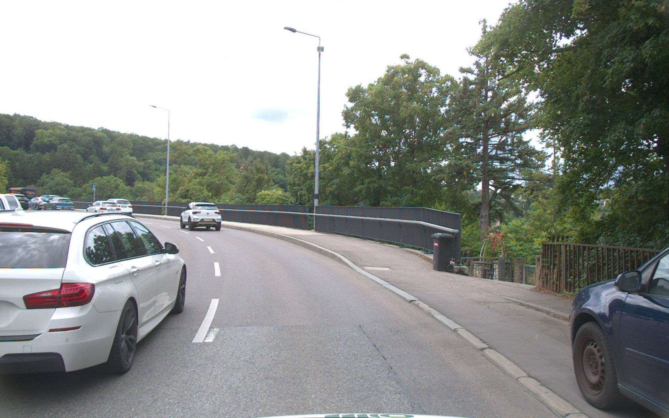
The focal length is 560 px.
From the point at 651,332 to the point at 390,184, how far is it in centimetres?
2592

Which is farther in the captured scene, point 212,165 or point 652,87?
point 212,165

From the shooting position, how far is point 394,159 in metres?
29.6

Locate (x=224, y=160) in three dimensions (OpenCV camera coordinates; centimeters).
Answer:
(-1223, -456, 5940)

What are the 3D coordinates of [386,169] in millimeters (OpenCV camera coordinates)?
(2687, -1984, 32708)

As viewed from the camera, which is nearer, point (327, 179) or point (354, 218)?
point (354, 218)

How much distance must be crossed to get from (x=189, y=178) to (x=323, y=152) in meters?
35.4

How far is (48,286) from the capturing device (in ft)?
12.7

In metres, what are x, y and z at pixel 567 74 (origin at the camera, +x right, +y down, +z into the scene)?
(3.50, -1.93, 8.66)

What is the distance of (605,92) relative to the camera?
7.93 m

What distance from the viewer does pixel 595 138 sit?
7.57 metres

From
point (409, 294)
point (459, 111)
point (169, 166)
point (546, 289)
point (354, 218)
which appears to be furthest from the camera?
point (169, 166)

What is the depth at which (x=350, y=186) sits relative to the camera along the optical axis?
1307 inches

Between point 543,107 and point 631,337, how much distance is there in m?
5.10

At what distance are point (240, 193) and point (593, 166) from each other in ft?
140

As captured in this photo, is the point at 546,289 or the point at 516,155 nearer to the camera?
the point at 546,289

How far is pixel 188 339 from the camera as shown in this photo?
21.6 ft

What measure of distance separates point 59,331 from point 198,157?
218 feet

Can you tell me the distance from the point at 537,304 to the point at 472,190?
2090 cm

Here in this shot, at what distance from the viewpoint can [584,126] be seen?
7326 millimetres

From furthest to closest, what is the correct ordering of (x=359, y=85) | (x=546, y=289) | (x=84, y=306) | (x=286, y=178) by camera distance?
(x=286, y=178), (x=359, y=85), (x=546, y=289), (x=84, y=306)

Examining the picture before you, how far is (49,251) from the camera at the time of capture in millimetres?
4094

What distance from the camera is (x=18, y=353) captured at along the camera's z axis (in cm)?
365
